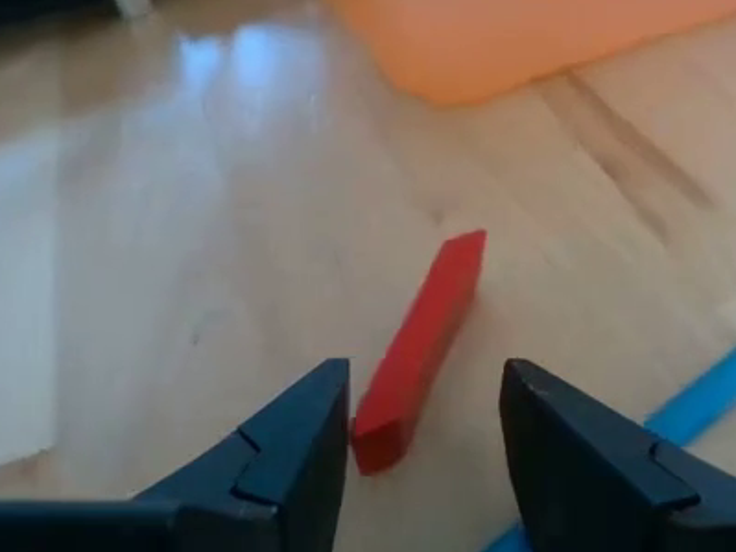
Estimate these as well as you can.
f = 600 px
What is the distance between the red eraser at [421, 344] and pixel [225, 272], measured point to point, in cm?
5.6 centimeters.

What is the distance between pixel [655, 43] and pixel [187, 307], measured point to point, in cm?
16.1 centimeters.

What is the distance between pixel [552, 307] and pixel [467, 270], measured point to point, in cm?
2.0 centimeters.

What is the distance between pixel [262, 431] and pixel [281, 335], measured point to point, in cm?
6.2 centimeters.

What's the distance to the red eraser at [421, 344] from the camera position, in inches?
4.6 inches.

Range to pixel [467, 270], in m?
0.132 meters.

